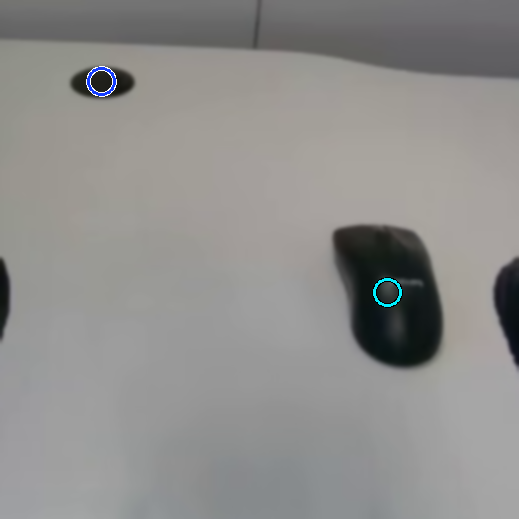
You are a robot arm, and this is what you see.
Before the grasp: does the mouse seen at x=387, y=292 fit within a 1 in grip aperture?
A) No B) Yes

A

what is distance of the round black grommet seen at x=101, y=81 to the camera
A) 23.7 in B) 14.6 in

A

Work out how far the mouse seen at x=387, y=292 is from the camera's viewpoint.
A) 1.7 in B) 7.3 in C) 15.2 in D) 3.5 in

C

